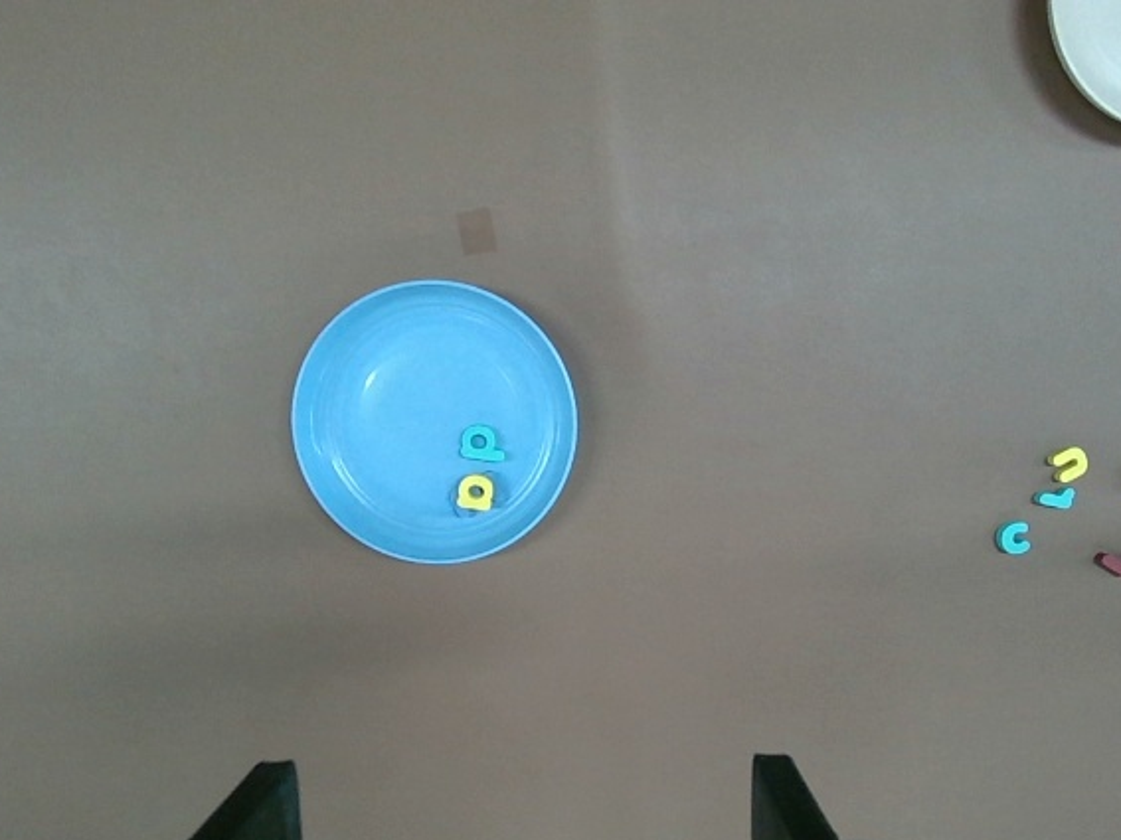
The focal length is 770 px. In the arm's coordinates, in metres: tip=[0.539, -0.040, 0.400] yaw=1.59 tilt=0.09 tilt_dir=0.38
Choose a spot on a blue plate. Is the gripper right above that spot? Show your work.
Blue plate: at (428, 360)
Where the gripper would land: (546, 478)
Offset right in the picture: about -0.081 m
Offset up in the picture: about 0.085 m
Picture right, in the arm's axes = (cos(yaw), sin(yaw)) = (cos(1.59), sin(1.59)) = (-0.019, 1.000)
Picture up, in the arm's axes = (-sin(yaw), cos(yaw)) = (-1.000, -0.019)
Move = offset right * picture right + offset up * picture up = -0.081 * (-0.019, 1.000) + 0.085 * (-1.000, -0.019) = (-0.083, -0.083) m
New position = tip + move = (0.539, -0.040) + (-0.083, -0.083) = (0.456, -0.123) m
Length of the move = sqrt((-0.083)^2 + (-0.083)^2) = 0.117 m
Lined up (within 0.02 m)? 0.117 >= 0.02, so no
